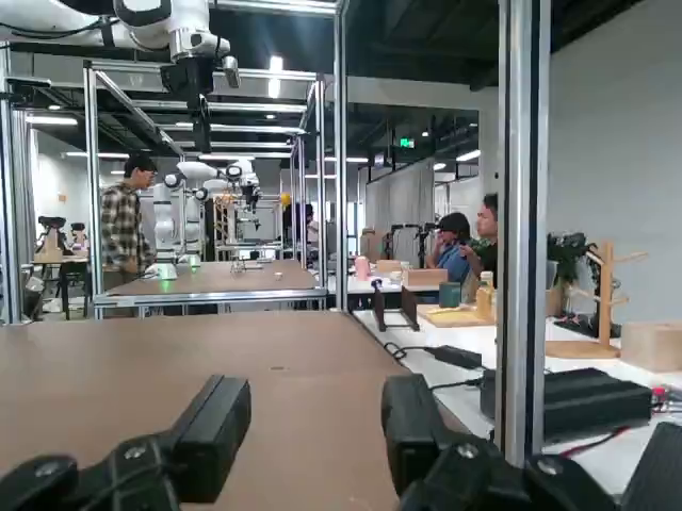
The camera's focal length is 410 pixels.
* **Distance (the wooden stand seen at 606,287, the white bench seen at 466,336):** 0.39 metres
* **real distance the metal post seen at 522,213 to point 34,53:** 5.56 metres
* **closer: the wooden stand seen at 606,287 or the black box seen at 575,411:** The black box
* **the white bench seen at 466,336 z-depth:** 1.23 metres
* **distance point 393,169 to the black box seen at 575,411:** 5.57 metres
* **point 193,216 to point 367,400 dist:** 3.39 metres
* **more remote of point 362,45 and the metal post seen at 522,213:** Point 362,45
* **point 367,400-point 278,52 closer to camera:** Point 367,400
